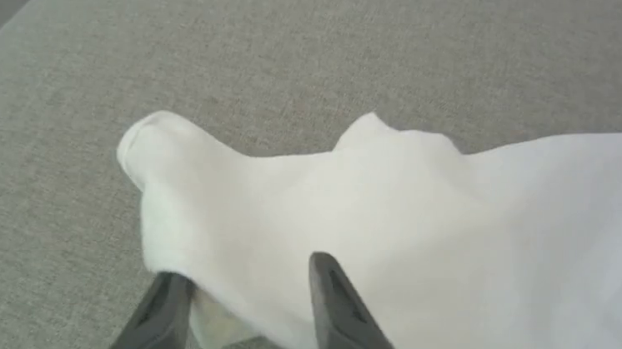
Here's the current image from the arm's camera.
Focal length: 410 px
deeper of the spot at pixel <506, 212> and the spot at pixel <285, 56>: The spot at pixel <285, 56>
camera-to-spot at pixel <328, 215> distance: 15.9 centimetres
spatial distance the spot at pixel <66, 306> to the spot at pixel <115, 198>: 4.7 centimetres
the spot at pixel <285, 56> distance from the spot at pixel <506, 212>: 13.1 centimetres
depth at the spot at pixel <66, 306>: 13.9 centimetres
